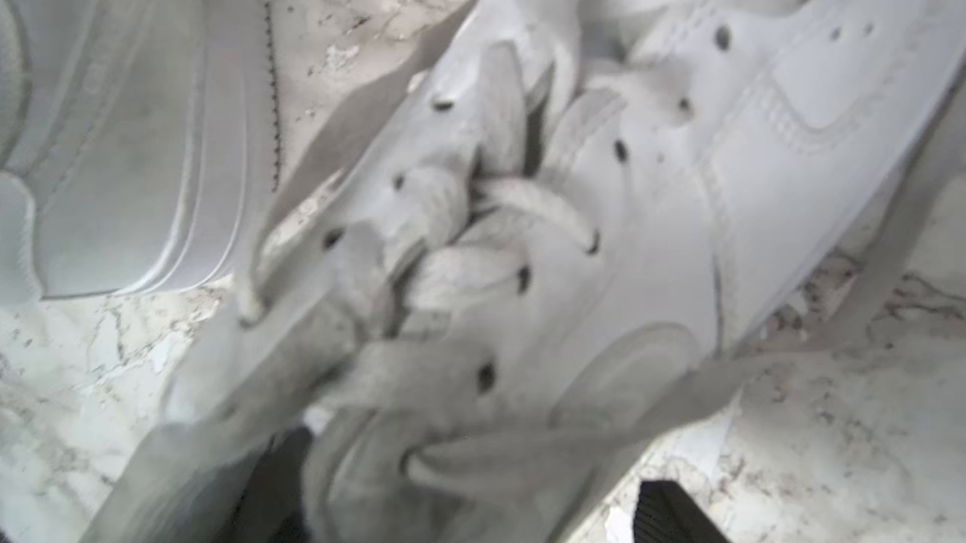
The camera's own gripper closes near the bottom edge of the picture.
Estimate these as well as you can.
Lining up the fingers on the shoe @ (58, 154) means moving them 11 centimetres left and 5 centimetres up.
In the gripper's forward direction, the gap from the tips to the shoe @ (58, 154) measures 6 centimetres.
